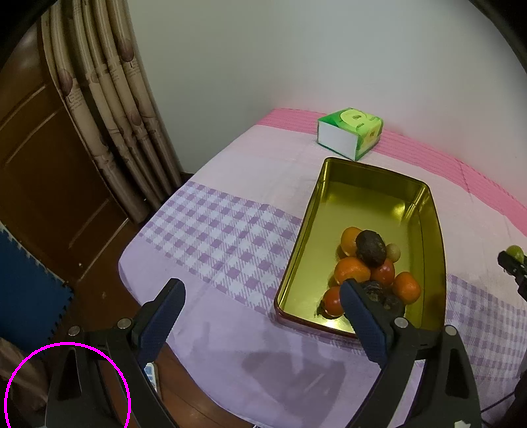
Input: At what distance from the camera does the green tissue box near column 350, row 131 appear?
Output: 31 cm
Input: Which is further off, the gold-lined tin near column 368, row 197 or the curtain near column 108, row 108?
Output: the curtain
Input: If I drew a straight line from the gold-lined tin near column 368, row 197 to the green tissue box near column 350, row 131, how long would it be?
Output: 13 cm
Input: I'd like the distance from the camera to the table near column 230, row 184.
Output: 34 cm
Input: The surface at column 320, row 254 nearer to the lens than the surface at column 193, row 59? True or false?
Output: true
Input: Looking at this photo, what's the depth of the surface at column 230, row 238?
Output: 27 cm
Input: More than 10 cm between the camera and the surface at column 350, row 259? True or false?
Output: true
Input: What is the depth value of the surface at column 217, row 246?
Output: 26 cm
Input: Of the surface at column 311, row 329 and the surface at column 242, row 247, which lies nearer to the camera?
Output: the surface at column 311, row 329
